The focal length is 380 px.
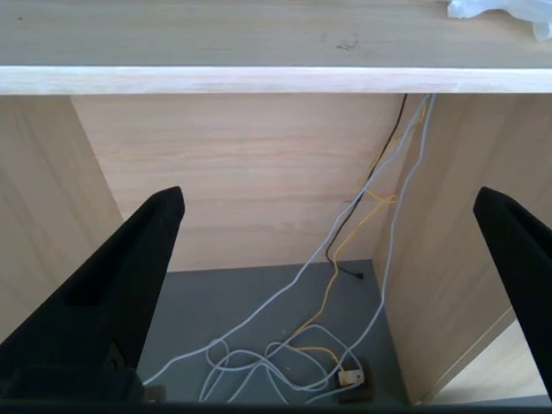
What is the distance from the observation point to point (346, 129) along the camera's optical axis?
881mm

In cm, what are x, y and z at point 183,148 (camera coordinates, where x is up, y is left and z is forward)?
(13.0, 20.6, 89.7)

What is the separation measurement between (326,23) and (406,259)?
0.79 metres

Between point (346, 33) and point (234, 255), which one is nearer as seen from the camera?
point (346, 33)

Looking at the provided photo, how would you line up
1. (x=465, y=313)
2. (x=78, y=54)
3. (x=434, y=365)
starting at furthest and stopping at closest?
(x=434, y=365) → (x=465, y=313) → (x=78, y=54)

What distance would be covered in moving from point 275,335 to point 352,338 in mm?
224

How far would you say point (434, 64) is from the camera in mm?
269

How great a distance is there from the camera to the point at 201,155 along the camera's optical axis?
0.92m

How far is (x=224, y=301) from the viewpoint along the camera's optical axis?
3.881 ft

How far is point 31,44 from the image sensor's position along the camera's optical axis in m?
0.27

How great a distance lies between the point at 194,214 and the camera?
1.06 m

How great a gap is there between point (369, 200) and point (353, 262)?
0.29 metres

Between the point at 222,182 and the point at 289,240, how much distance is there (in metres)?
0.30

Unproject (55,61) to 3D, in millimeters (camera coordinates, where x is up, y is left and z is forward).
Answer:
(93, 140, 260)

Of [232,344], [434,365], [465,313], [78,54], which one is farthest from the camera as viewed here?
[232,344]

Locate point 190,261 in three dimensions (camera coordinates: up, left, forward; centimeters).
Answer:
(-17.1, 26.0, 121.3)

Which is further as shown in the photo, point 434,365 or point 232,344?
point 232,344

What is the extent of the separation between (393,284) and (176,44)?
95.7 cm

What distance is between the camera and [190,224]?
3.581 feet

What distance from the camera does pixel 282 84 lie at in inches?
10.60

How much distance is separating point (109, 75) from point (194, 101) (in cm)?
58.0

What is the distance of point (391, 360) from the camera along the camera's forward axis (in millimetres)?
1062

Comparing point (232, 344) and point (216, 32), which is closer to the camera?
point (216, 32)
